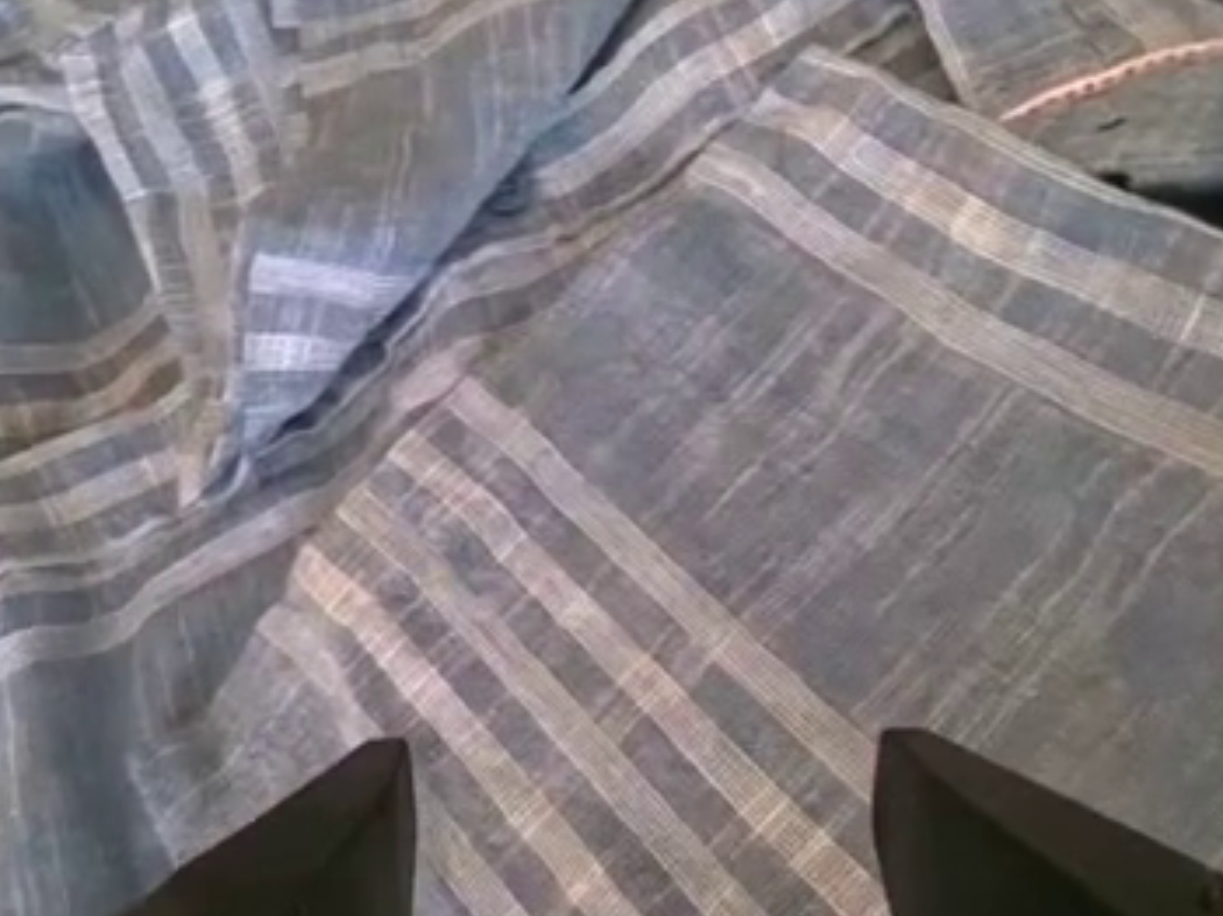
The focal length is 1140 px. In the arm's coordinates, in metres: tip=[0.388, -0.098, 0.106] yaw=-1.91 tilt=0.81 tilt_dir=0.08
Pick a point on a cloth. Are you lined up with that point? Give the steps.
Cloth: at (616, 386)
Spot straight below the gripper: (806, 902)
Offset right in the picture ≈ -0.032 m
Offset up in the picture ≈ 0.105 m
Picture right, in the arm's axes = (cos(yaw), sin(yaw)) = (cos(-1.91), sin(-1.91)) = (-0.333, -0.943)
Picture up, in the arm's axes = (-sin(yaw), cos(yaw)) = (0.943, -0.333)
Move = offset right · picture right + offset up · picture up = -0.032 · (-0.333, -0.943) + 0.105 · (0.943, -0.333) = (0.110, -0.005) m
Goal = tip + move = (0.388, -0.098) + (0.110, -0.005) = (0.498, -0.103) m
Distance to move = √(0.110² + (-0.005)²) = 0.110 m
Lined up (within 0.02 m)? 0.110 ≥ 0.02, so no
